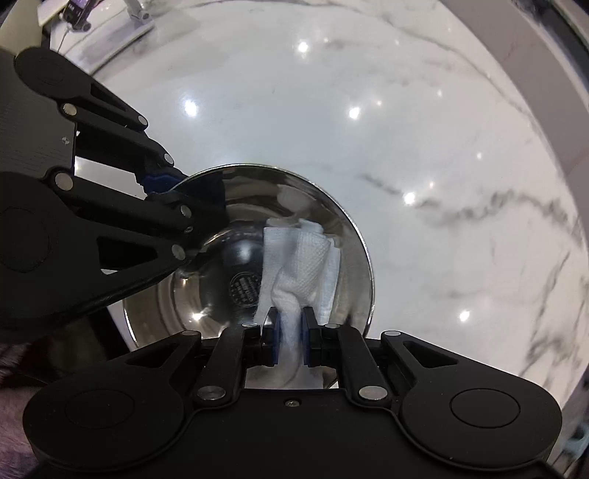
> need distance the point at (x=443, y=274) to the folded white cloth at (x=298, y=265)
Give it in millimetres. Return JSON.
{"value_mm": 149}
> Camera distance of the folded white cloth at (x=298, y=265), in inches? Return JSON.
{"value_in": 5.5}
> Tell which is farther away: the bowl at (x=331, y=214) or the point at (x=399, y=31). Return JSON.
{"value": "point at (x=399, y=31)"}
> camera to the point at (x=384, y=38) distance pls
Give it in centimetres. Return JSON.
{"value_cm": 23.5}
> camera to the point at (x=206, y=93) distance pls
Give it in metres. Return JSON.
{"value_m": 0.207}
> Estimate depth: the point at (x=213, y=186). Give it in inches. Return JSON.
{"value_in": 5.1}
